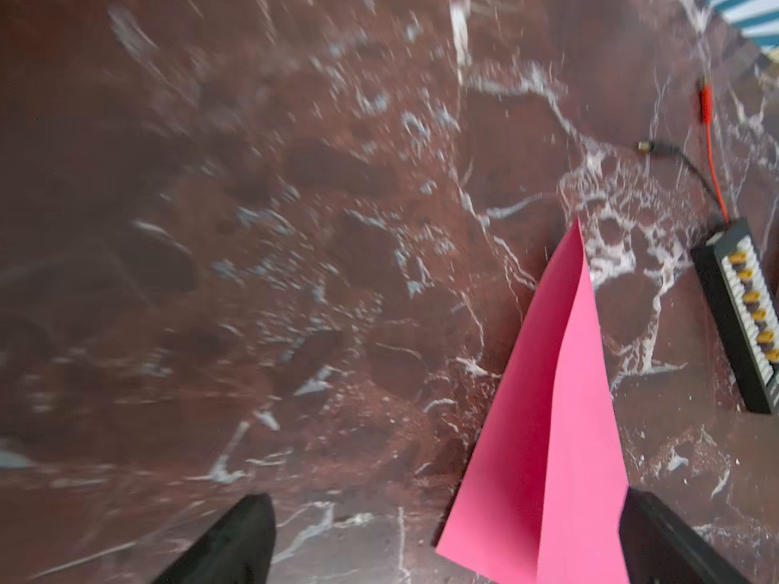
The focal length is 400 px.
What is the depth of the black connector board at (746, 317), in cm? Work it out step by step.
Actual size ≈ 14.5 cm
Edge pixels: (717, 233), (777, 405)
Apparent size = sqrt((777 - 717)^2 + (405 - 233)^2) = 182 px
Distance = focal length * actual size / apparent size = 400 * 14.5 / 182 = 31.9 cm
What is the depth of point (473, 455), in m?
0.202
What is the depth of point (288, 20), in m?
0.183
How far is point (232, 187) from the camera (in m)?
0.162
